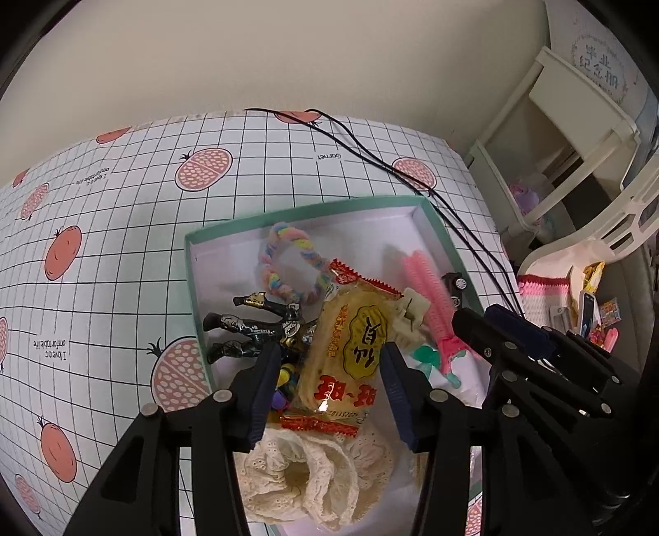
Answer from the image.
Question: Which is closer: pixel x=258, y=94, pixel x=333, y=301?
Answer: pixel x=333, y=301

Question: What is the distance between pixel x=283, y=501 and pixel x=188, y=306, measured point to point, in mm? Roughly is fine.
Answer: Estimated: 157 mm.

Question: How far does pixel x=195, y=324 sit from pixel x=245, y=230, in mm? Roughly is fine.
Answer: Straight line: 86 mm.

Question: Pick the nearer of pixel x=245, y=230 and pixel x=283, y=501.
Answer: Pixel x=283, y=501 is the nearer one.

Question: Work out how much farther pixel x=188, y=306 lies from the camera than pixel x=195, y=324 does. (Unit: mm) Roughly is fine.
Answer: 32 mm behind.

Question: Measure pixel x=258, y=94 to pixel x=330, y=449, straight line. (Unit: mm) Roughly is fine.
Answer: ~433 mm

